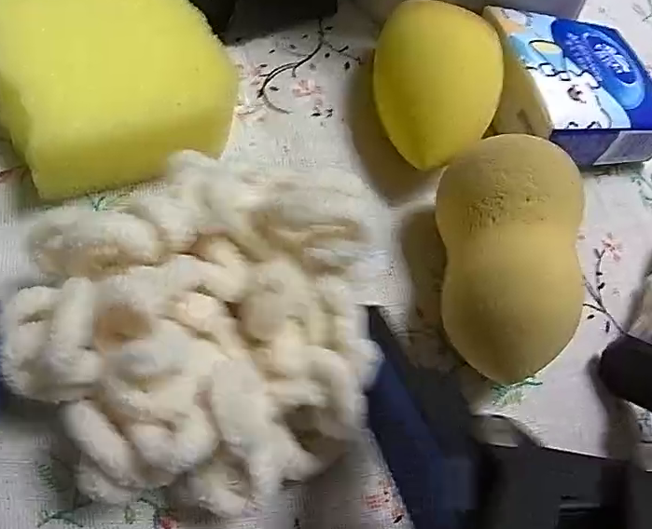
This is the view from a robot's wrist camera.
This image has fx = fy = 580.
Query: camera to point (568, 460) distance pls
Tell me briefly.
Result: Somewhere near 0.08 m.
Query: camera to point (26, 20) distance pls
Tell me briefly.
Result: Somewhere near 0.12 m.
Query: camera to point (133, 279) distance pls
Tell me briefly.
Result: Somewhere near 0.09 m.
Query: camera to point (538, 99) distance pls
Tell me briefly.
Result: Somewhere near 0.16 m.
Query: camera to point (62, 362) distance pls
Tell me briefly.
Result: Somewhere near 0.08 m.
Query: camera to point (210, 372) distance pls
Tell me briefly.
Result: Somewhere near 0.09 m.
Query: Please report the distance between the lens and point (371, 525). Answer in a sentence.
Result: I'd say 0.12 m.
